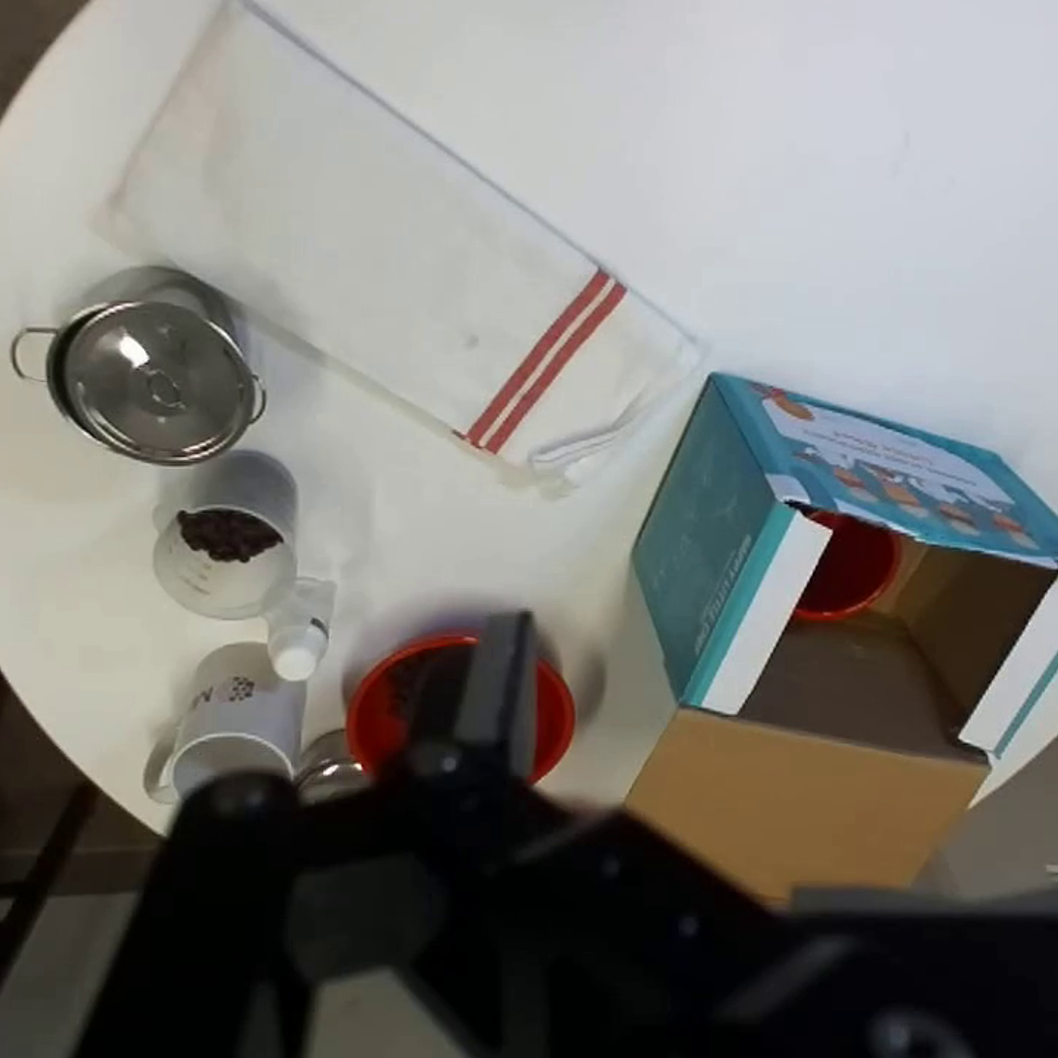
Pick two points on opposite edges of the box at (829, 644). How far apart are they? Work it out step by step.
Actual span ≈ 28.5 cm
Edge pixels: (643, 524), (996, 752)
Span in the image = √((996 - 643)² + (752 - 524)²) = 420 px
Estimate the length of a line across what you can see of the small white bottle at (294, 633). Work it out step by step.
Actual span ≈ 7.5 cm
Edge pixels: (288, 681), (303, 577)
Span in the image = √((303 - 288)² + (681 - 577)²) = 105 px
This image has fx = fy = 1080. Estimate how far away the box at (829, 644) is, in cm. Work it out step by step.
Distance = focal length × actual span / span in the image = 1080 × 28.5 / 420 = 73.3 cm
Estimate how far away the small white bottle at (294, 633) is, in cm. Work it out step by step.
Distance = focal length × actual span / span in the image = 1080 × 7.5 / 105 = 77.1 cm
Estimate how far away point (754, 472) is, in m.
0.628
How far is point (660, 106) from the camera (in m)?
0.627
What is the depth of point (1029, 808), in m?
2.042
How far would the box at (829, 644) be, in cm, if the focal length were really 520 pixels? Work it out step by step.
Distance = focal length × actual span / span in the image = 520 × 28.5 / 420 = 35.3 cm
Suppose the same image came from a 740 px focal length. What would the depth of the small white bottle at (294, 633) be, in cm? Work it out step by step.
Distance = focal length × actual span / span in the image = 740 × 7.5 / 105 = 52.9 cm
